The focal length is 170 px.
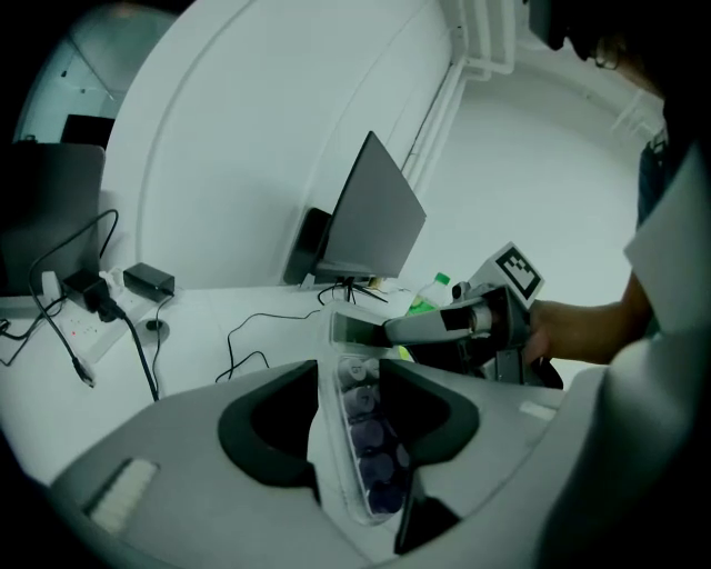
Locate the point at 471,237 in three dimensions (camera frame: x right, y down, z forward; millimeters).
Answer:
(792, -308, 977)

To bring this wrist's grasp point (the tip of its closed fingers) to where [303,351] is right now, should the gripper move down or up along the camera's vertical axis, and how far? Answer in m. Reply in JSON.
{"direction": "down", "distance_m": 0.081}

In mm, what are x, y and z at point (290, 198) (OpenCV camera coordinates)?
(-197, -263, 470)

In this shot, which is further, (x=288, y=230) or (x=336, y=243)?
(x=288, y=230)

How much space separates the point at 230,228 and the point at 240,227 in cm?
2.7

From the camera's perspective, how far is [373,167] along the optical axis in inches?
14.36

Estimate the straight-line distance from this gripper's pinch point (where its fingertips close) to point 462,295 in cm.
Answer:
14.9

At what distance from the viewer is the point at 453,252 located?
3.439 ft

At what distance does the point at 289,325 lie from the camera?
0.359 meters

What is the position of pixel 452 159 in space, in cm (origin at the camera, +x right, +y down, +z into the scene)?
(72.2, -90.7, 96.0)

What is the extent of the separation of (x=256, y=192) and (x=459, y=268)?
1193mm

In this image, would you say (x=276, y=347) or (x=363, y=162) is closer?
(x=276, y=347)

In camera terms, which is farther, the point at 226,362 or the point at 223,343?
the point at 223,343

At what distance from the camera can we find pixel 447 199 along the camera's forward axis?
102.3cm

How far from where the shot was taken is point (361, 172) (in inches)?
13.66

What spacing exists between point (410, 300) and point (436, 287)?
0.748 m

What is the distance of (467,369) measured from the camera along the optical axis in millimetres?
164

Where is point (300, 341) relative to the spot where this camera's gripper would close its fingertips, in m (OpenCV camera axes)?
(-0.119, 0.069, 0.218)

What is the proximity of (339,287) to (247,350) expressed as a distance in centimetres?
48.1

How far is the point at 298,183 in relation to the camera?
468mm

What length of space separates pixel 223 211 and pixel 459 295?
51.0 cm

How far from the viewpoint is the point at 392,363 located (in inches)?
3.42

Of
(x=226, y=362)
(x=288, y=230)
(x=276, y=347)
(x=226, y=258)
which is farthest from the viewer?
(x=288, y=230)

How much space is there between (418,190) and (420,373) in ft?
4.018

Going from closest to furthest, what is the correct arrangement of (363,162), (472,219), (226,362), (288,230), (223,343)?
1. (226,362)
2. (223,343)
3. (363,162)
4. (288,230)
5. (472,219)

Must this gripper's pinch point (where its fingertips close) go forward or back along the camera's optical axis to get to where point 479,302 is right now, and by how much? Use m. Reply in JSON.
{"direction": "forward", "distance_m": 0.029}

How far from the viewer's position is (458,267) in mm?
1042
